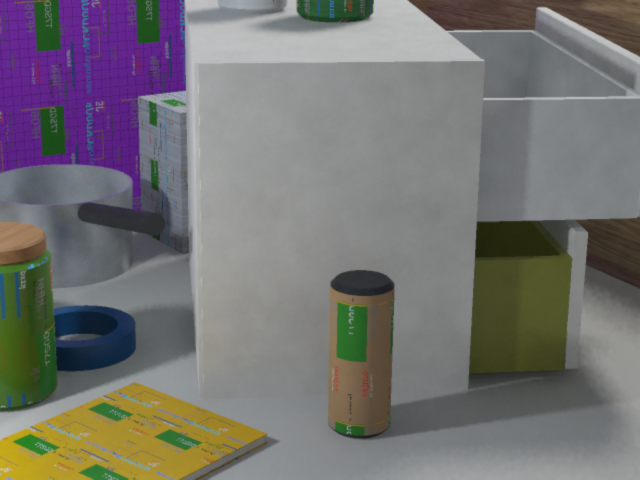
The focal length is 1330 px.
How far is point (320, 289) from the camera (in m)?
1.168
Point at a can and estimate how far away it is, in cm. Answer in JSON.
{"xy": [360, 353], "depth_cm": 109.0}
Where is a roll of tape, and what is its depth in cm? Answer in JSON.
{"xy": [95, 349], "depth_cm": 124.2}
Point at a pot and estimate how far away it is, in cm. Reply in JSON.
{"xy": [80, 223], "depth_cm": 143.7}
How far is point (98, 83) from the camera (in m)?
1.995
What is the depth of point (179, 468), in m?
1.045
